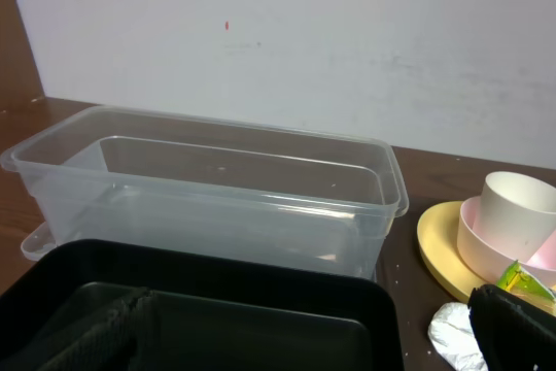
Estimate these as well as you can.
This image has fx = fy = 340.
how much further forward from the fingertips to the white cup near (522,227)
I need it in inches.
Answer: Approx. 7.4 inches
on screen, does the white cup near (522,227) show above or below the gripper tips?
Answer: Above
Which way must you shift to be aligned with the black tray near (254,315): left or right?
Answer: Left
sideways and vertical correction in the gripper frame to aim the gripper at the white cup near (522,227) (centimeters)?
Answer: Right 19.3 centimeters; down 9.6 centimeters
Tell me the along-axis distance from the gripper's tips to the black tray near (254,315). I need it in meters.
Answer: Approx. 0.129 meters
